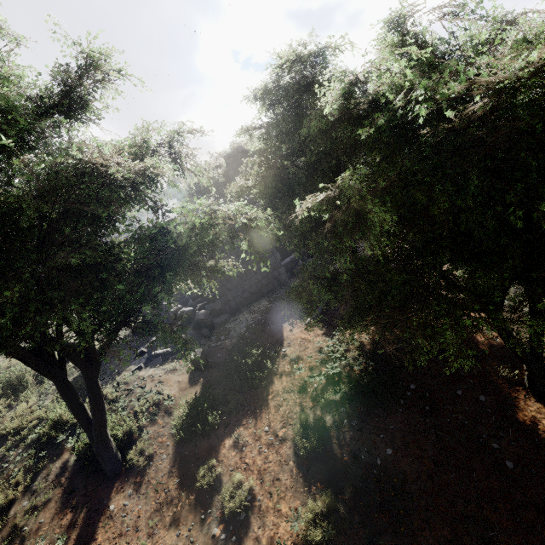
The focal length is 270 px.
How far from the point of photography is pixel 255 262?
521cm

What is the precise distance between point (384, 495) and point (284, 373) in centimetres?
376

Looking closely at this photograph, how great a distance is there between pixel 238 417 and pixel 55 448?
512cm

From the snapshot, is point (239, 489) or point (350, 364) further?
point (350, 364)

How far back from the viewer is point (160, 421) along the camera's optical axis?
25.1 feet

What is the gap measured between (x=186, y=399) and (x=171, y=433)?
0.93m

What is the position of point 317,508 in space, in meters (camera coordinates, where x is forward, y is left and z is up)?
(5.15, -0.85, -4.47)

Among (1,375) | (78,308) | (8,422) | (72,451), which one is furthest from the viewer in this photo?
(1,375)

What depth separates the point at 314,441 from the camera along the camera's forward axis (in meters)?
6.11

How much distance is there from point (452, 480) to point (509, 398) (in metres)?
2.42

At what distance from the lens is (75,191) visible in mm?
3760

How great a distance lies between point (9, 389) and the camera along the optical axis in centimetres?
1089

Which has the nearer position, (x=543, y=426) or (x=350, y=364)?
(x=543, y=426)

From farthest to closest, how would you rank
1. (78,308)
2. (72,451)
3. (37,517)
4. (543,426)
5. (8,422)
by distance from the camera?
(8,422) > (72,451) > (37,517) > (543,426) > (78,308)

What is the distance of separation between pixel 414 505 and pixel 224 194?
25006mm

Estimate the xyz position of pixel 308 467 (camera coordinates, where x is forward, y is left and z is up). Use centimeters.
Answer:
(587, -78, -421)

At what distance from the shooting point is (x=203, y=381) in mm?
8875

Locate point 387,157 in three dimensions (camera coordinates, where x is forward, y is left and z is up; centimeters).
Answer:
(558, -236, 234)

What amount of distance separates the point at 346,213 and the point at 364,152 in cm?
257

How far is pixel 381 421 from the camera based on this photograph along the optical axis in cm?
631

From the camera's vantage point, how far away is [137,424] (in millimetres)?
7441

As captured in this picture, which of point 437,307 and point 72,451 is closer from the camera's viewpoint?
point 437,307

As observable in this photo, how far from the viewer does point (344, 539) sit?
15.6ft
